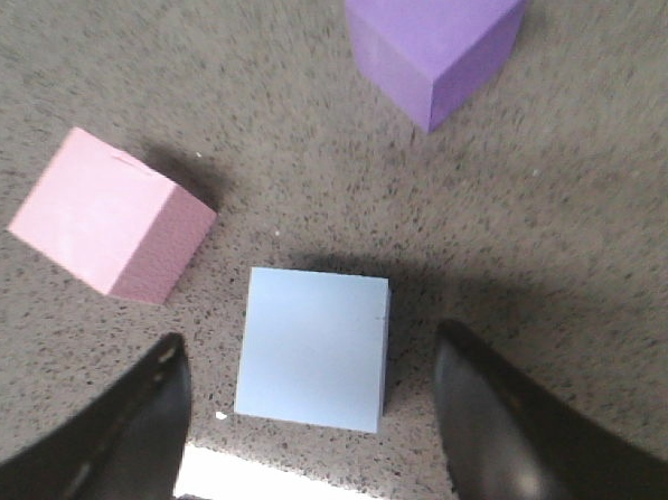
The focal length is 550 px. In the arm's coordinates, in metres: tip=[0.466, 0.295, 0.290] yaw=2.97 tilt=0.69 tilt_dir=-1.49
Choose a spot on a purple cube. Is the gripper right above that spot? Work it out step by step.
Purple cube: at (433, 25)
Spot straight below the gripper: (374, 378)
Offset right in the picture ≈ 0.035 m
Offset up in the picture ≈ 0.152 m
Picture right, in the arm's axes = (cos(yaw), sin(yaw)) = (cos(2.97), sin(2.97)) = (-0.985, 0.171)
Picture up, in the arm's axes = (-sin(yaw), cos(yaw)) = (-0.171, -0.985)
Move = offset right × picture right + offset up × picture up = 0.035 × (-0.985, 0.171) + 0.152 × (-0.171, -0.985) = (-0.060, -0.144) m
New position = tip + move = (0.466, 0.295) + (-0.060, -0.144) = (0.406, 0.151) m
Length of the move = √((-0.060)² + (-0.144)²) = 0.156 m
Lined up (within 0.02 m)? 0.156 ≥ 0.02, so no
